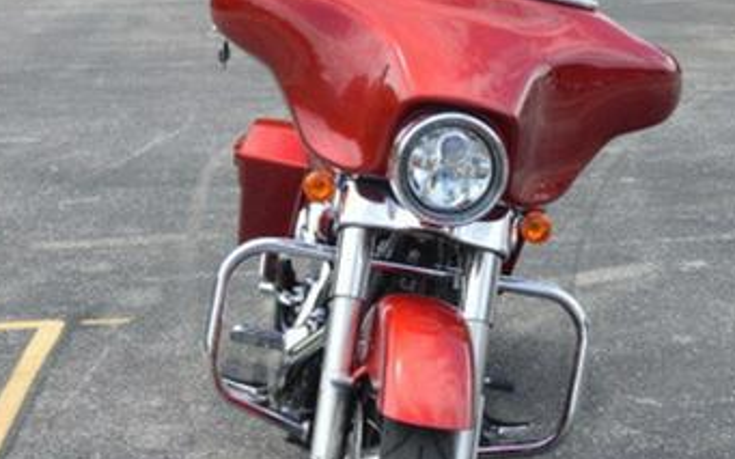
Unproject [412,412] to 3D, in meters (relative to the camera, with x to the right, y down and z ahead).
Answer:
(0.09, 0.38, 3.45)

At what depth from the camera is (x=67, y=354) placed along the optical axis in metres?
5.92

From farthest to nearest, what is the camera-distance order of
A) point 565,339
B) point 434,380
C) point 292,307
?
point 565,339 → point 292,307 → point 434,380

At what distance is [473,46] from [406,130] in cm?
29

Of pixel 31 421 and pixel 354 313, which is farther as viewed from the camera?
pixel 31 421

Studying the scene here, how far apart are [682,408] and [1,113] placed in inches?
268

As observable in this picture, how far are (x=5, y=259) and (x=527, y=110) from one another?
3.99m

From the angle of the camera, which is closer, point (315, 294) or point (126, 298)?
point (315, 294)

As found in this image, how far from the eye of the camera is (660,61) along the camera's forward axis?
417cm

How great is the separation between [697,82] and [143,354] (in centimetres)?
695

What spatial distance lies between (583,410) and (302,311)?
1.27m

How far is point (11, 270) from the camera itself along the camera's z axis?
706 centimetres

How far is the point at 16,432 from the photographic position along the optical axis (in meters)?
5.16

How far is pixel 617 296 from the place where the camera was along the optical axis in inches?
258

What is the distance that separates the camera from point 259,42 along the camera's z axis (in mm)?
4259

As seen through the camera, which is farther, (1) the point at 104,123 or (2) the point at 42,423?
(1) the point at 104,123

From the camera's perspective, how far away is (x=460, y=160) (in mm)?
3631

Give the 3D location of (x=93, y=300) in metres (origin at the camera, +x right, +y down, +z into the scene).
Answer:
(-1.06, 0.28, 6.58)

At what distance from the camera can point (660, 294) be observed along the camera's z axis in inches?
259

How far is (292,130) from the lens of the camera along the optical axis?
5.23 meters

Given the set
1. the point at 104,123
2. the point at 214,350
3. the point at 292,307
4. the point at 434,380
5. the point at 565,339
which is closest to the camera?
the point at 434,380

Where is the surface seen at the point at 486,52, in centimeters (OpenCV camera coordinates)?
(27, -40, 379)

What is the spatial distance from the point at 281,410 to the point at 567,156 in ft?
3.36
